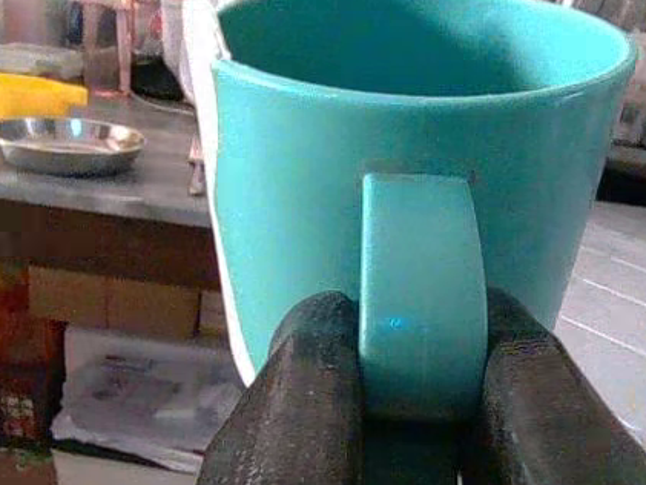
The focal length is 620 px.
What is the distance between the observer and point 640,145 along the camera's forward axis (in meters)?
0.939

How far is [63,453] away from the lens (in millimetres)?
971

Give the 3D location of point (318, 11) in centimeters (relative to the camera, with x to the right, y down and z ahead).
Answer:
(-0.1, -5.7, 15.7)

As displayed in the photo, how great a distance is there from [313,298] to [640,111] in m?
0.977

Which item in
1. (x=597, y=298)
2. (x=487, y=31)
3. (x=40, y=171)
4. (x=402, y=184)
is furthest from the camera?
(x=40, y=171)

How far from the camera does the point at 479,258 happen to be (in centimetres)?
7.6

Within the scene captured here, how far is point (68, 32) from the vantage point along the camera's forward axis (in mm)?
1170

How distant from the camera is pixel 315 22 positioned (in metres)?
0.159

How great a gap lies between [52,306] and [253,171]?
1.151m

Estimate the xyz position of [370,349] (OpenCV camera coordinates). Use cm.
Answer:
(0.5, 1.2, 7.1)

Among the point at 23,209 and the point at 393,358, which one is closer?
the point at 393,358

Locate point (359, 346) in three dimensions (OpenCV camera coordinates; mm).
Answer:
(4, 12, 72)

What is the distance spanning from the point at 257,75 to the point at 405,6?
0.081 m

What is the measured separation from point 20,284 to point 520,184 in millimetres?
1239

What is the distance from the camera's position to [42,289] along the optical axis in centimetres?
112.7

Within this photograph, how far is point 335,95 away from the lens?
0.084 metres

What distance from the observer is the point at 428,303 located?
0.072m

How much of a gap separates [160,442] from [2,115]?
0.526 metres

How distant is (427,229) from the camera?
7.9cm

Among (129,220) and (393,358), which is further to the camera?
(129,220)

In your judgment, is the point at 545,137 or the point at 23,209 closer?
the point at 545,137

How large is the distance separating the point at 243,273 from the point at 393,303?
2.06 inches

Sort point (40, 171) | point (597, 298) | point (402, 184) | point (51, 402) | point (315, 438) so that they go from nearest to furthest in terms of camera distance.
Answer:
point (315, 438)
point (402, 184)
point (597, 298)
point (40, 171)
point (51, 402)
